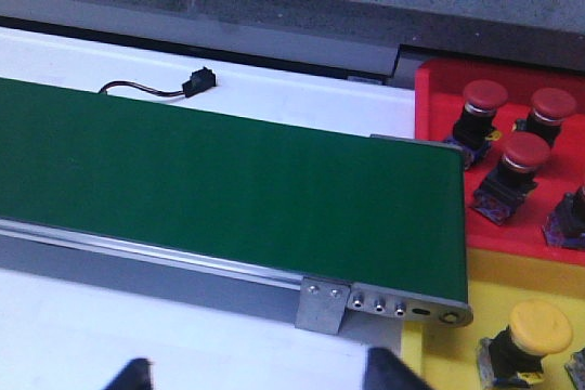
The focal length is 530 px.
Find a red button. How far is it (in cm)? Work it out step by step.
Pixel: (484, 94)
Opposite edges: (464, 87), (506, 101)
Size in pixels = √((506 - 464)² + (101 - 87)²) = 44 px
True size ≈ 3.7 cm
Distance = focal length × true size / size in pixels = 530 × 3.7 / 44 = 44.6 cm
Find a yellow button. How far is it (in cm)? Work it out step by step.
Pixel: (540, 327)
Opposite edges: (512, 333), (568, 320)
Size in pixels = √((568 - 512)² + (333 - 320)²) = 57 px
True size ≈ 3.6 cm
Distance = focal length × true size / size in pixels = 530 × 3.6 / 57 = 33.5 cm
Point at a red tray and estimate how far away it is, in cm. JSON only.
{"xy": [441, 78], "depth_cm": 57.6}
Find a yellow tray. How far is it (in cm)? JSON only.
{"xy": [441, 354], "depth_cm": 40.3}
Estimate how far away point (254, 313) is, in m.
0.42
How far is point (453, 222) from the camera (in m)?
0.39
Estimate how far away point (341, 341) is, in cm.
41.1
